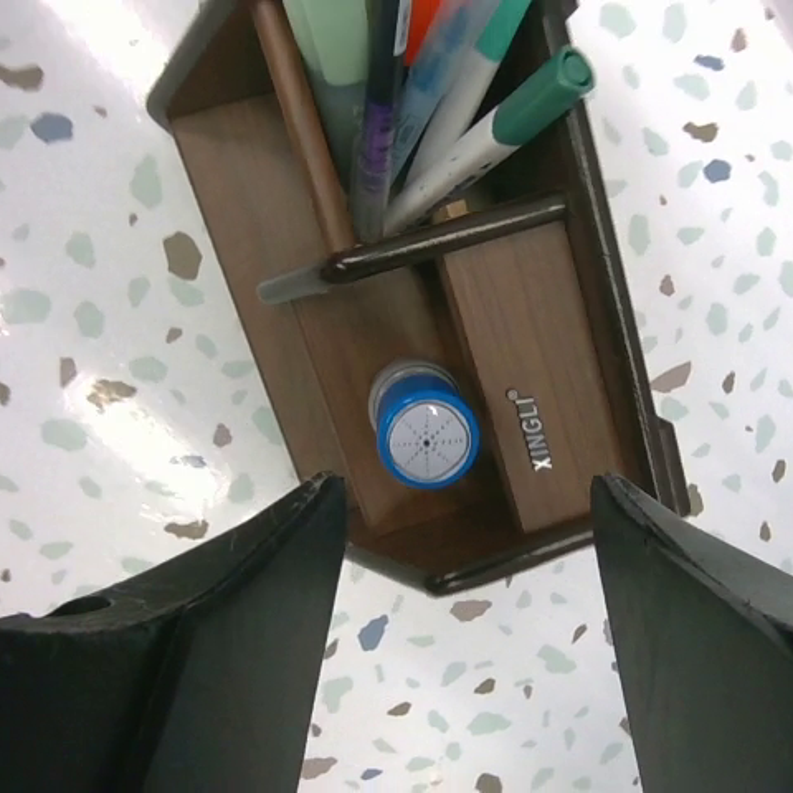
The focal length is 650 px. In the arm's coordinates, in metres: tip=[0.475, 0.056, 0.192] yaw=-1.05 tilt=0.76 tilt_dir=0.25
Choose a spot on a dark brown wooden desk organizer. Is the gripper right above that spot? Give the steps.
Dark brown wooden desk organizer: at (542, 331)
Where the gripper would land: (441, 457)
Offset right in the picture ≈ 0.036 m
Offset up in the picture ≈ 0.033 m
Picture right, in the arm's axes = (cos(yaw), sin(yaw)) = (cos(-1.05), sin(-1.05)) = (0.498, -0.867)
Picture up, in the arm's axes = (-sin(yaw), cos(yaw)) = (0.867, 0.498)
Move = offset right × picture right + offset up × picture up = 0.036 × (0.498, -0.867) + 0.033 × (0.867, 0.498) = (0.047, -0.015) m
Target = tip + move = (0.475, 0.056) + (0.047, -0.015) = (0.522, 0.041) m
Length of the move = √(0.047² + (-0.015)²) = 0.049 m
Lined up (within 0.02 m)? 0.049 ≥ 0.02, so no
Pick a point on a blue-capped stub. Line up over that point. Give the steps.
Blue-capped stub: at (423, 443)
Where the gripper would land: (441, 457)
Offset right in the picture ≈ -0.005 m
Offset up in the picture ≈ 0.004 m
Picture right, in the arm's axes = (cos(yaw), sin(yaw)) = (cos(-1.05), sin(-1.05)) = (0.498, -0.867)
Picture up, in the arm's axes = (-sin(yaw), cos(yaw)) = (0.867, 0.498)
Move = offset right × picture right + offset up × picture up = -0.005 × (0.498, -0.867) + 0.004 × (0.867, 0.498) = (0.001, 0.006) m
Target = tip + move = (0.475, 0.056) + (0.001, 0.006) = (0.476, 0.062) m
Length of the move = √(0.001² + 0.006²) = 0.006 m
Lined up before the move (within 0.02 m)? 0.006 < 0.02, so yes
